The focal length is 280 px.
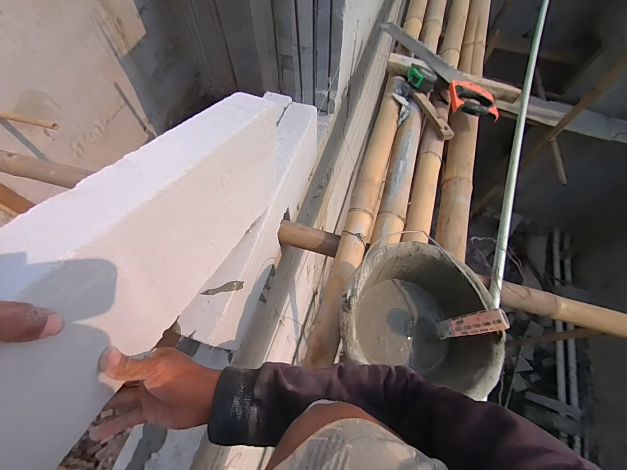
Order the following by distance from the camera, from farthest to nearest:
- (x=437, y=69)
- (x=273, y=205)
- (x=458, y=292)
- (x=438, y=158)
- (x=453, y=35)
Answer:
1. (x=453, y=35)
2. (x=437, y=69)
3. (x=438, y=158)
4. (x=273, y=205)
5. (x=458, y=292)

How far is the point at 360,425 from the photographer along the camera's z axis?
0.566ft

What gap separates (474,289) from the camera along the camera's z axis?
17.99 inches

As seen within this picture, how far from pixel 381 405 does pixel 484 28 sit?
133.3cm

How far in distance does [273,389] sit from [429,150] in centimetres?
72.9

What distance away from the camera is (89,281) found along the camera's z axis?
0.794 feet

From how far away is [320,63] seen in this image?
81.4 cm

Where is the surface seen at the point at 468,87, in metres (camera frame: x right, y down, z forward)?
(0.451, -0.429, 0.814)

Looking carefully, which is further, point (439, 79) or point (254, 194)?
point (439, 79)

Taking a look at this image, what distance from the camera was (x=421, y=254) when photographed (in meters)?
0.485

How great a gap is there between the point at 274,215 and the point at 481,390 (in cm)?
47.7

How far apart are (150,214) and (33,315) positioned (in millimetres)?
121

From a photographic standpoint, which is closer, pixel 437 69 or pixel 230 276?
pixel 230 276

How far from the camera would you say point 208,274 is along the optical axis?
43.4 centimetres

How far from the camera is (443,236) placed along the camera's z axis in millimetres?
683

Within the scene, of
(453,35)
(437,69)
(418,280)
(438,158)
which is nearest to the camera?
(418,280)

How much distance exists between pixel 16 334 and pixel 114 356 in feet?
0.397

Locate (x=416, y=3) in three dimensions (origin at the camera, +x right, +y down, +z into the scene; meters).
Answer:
(0.390, -0.878, 1.058)

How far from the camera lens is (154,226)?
0.961 feet

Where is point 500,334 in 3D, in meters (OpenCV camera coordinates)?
(0.283, 0.152, 0.424)

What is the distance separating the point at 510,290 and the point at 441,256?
31.1 centimetres

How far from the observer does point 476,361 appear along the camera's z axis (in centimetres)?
42.7
